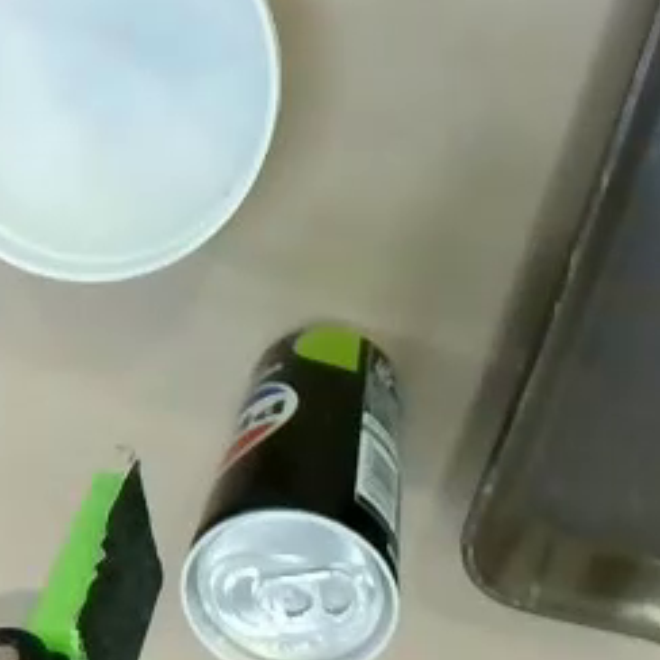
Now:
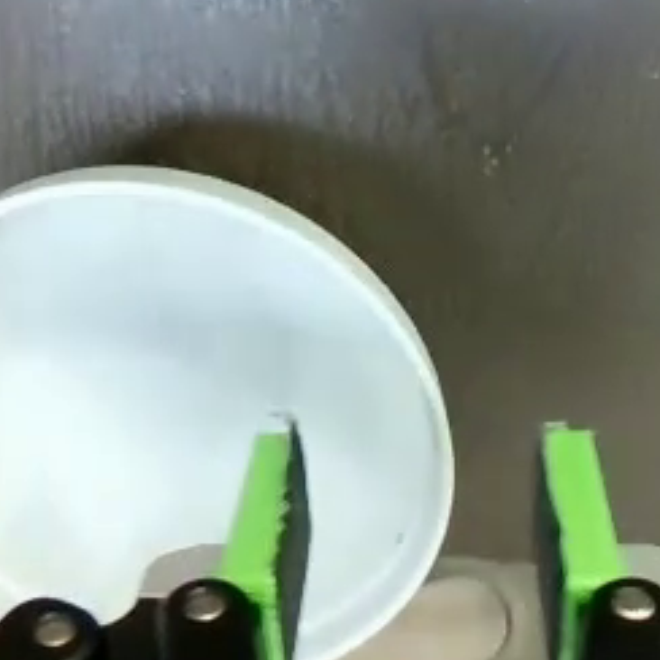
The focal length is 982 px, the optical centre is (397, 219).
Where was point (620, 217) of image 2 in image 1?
out of view
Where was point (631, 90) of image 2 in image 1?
out of view
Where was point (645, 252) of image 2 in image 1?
out of view
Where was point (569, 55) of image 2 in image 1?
out of view
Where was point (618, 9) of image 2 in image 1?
out of view
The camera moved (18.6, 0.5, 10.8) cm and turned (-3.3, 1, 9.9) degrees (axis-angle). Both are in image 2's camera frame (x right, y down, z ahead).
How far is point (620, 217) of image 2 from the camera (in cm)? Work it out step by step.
Match in image 1: out of view, so can't triangulate
Depth by eye ≈ 21.6 cm
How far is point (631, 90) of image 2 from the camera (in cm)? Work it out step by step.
Match in image 1: out of view, so can't triangulate
Depth by eye ≈ 20.6 cm
